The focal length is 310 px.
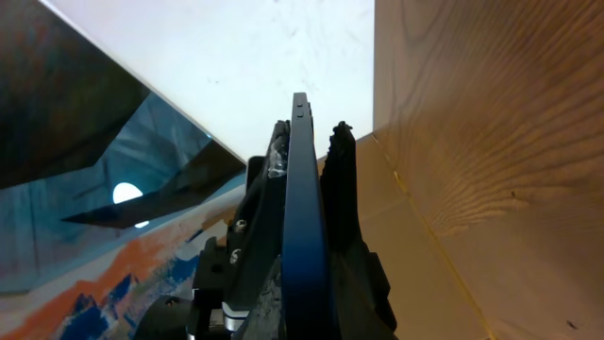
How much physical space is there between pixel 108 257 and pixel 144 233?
144 mm

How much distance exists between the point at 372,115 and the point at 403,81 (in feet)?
1.011

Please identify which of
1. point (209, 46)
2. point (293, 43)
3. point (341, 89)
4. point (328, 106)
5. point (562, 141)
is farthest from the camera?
point (328, 106)

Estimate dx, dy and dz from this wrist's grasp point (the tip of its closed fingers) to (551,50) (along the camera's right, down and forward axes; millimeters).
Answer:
(182, -120, 124)

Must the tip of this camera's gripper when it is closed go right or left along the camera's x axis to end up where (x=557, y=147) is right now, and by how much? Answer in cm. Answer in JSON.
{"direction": "right", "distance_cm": 21.8}

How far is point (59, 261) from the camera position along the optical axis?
3.480 ft

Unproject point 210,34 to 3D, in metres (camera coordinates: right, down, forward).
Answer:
(-0.117, -0.178, 0.404)

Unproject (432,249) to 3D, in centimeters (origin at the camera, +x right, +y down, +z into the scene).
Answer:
(35.2, 21.4, 80.3)

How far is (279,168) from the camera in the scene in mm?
119

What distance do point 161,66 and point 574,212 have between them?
49.4 cm

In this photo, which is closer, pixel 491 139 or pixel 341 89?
pixel 491 139

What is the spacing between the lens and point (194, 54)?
0.421 metres

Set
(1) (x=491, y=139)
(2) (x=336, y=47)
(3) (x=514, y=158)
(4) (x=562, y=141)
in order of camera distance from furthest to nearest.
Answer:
1. (2) (x=336, y=47)
2. (1) (x=491, y=139)
3. (3) (x=514, y=158)
4. (4) (x=562, y=141)

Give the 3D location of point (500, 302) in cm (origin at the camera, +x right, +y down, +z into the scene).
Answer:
(37.8, 25.2, 56.9)

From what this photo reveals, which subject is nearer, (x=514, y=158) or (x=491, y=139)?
(x=514, y=158)

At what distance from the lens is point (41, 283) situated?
1021 mm

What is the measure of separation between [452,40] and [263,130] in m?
0.420

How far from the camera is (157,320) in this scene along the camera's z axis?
20.5cm

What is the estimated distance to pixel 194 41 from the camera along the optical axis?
40.3cm

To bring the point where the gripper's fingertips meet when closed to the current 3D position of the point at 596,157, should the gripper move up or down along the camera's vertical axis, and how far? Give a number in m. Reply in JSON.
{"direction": "up", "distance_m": 0.043}

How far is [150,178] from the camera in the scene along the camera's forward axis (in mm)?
908

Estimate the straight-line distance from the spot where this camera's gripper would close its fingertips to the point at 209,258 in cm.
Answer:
8.3

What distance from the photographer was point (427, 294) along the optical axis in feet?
2.558

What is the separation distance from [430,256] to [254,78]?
0.636 m

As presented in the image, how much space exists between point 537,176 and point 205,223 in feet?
2.882

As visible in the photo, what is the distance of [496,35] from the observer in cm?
26.0

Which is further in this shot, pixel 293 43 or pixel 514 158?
pixel 293 43
